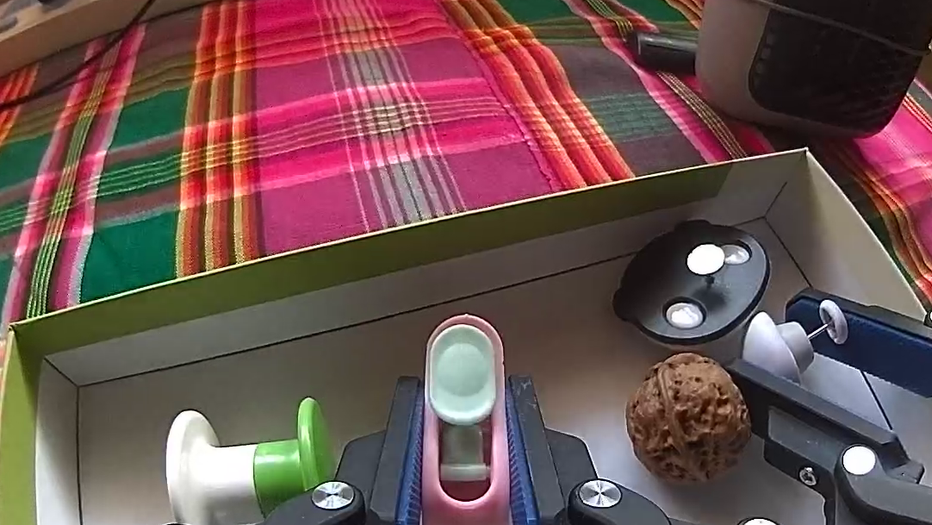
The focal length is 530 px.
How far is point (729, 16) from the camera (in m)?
0.173
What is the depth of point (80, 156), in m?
0.178
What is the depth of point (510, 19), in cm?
24.8
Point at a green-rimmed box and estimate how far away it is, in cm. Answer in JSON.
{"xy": [332, 321], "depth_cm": 13.5}
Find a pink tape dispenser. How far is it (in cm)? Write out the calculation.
Position in the image: (465, 481)
Endpoints: (424, 429), (507, 427)
Size in the image = √((507 − 424)² + (429 − 427)²) = 83 px
Real size ≈ 1.7 cm
Depth = focal length × real size / size in the image = 530 × 1.7 / 83 = 10.9 cm
